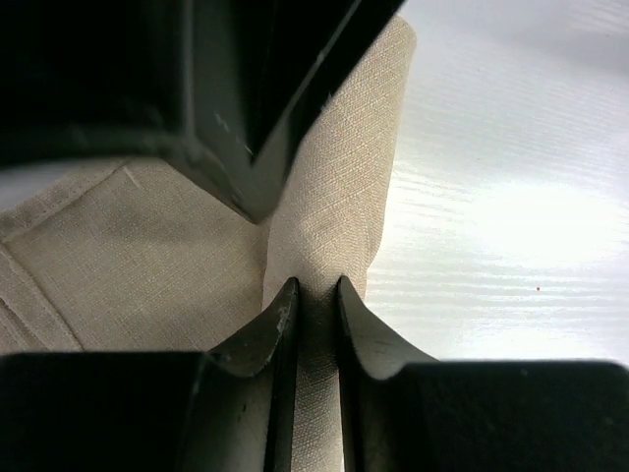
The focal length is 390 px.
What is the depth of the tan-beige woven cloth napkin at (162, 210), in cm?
15.3
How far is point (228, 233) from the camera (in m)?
0.162
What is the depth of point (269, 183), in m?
0.099
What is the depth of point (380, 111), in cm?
15.4
